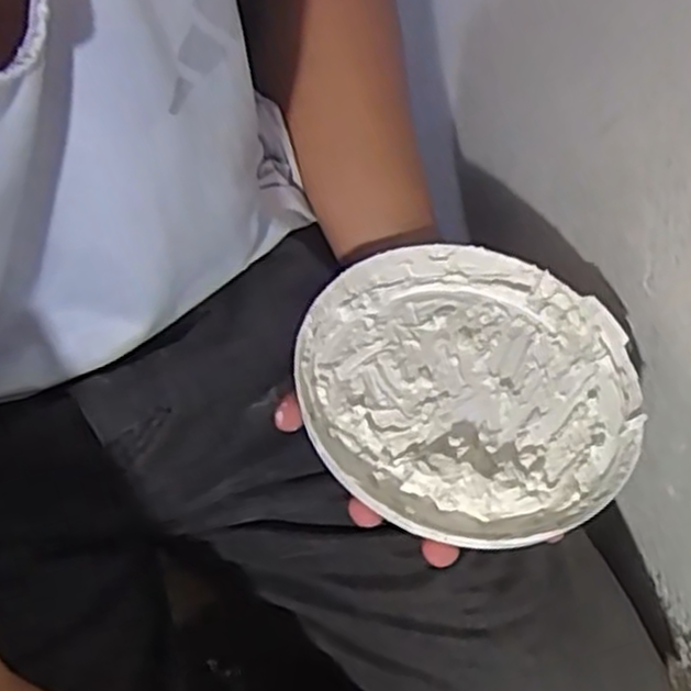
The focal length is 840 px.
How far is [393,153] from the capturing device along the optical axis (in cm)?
49.1

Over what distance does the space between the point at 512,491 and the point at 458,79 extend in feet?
1.29

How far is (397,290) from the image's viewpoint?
457 mm

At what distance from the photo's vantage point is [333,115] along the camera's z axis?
0.49m

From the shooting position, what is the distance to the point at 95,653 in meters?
0.39

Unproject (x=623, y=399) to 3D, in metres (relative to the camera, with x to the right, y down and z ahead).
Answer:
(0.145, 0.028, 0.430)

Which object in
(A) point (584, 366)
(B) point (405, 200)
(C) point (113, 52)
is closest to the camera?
(C) point (113, 52)

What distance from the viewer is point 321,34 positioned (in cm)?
48.1

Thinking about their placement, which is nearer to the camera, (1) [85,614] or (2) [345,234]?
(1) [85,614]

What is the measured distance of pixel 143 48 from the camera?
0.30m

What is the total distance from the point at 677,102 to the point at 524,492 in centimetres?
19.4

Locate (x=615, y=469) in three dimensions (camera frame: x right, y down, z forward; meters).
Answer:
(0.130, 0.060, 0.398)

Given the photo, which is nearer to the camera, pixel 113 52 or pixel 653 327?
pixel 113 52

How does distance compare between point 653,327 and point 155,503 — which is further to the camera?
point 653,327

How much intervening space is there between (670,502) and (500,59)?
0.32 metres

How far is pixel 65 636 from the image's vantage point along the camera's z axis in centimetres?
38.7

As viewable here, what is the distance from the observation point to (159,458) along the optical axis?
40.3cm

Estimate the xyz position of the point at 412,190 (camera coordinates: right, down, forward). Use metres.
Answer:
(0.040, -0.091, 0.496)

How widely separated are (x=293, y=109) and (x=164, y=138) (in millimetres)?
175

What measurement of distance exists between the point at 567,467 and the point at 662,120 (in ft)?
0.57

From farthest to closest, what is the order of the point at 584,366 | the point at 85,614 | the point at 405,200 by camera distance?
the point at 405,200 → the point at 584,366 → the point at 85,614

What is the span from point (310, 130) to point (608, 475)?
0.26 m

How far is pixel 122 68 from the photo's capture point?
307 millimetres
